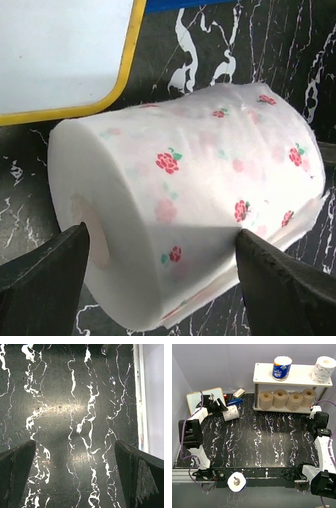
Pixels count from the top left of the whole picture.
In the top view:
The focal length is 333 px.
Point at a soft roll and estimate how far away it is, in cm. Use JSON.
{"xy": [191, 178], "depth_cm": 13.1}
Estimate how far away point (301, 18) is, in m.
0.296
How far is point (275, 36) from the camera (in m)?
0.282
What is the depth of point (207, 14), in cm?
23.5
